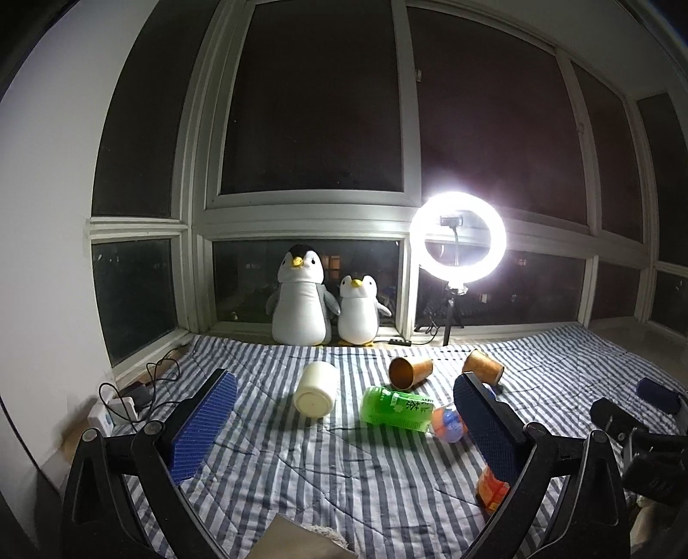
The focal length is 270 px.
nearest pick (the surface at (197, 443), the green bottle at (396, 407)): the surface at (197, 443)
larger camera distance the surface at (358, 149) or the surface at (308, 420): the surface at (358, 149)
the surface at (132, 317) camera range: 22.4 inches
the surface at (170, 134) depth value: 24.1 inches
nearest to cam (the surface at (164, 403)|the surface at (328, 79)): the surface at (164, 403)
the green bottle at (396, 407) ↔ the surface at (132, 317) distance: 28.1 inches
